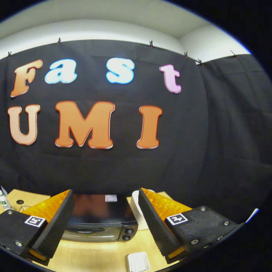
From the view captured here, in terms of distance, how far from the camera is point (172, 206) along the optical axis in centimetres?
9.8

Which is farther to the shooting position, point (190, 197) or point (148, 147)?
point (190, 197)

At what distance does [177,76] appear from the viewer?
2.696 ft

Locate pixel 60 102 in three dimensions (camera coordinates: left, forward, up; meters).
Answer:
(0.418, 0.591, 0.230)

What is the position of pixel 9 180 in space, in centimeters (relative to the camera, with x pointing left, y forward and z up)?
(93.6, 50.7, -39.9)

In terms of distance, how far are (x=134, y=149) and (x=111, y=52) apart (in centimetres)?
77.5

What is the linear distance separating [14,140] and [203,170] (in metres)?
1.469

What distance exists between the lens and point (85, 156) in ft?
2.181

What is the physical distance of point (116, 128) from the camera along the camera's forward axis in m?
0.706

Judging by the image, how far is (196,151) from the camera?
0.911m

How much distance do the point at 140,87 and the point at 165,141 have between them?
16.66 inches

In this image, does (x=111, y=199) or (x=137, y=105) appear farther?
(x=137, y=105)

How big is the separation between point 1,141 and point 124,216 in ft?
3.144

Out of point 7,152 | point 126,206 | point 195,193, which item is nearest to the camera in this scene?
point 126,206

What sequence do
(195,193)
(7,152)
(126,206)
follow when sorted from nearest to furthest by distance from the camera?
(126,206), (7,152), (195,193)

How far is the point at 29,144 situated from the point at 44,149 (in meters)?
0.117

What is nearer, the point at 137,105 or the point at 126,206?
the point at 126,206

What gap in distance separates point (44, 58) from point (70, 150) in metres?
0.777

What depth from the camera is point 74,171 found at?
0.651 metres

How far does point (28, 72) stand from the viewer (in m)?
0.488

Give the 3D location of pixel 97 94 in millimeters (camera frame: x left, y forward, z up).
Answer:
(213, 655, 284)

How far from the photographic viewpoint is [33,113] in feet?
1.791

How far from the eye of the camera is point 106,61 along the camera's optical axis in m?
0.653
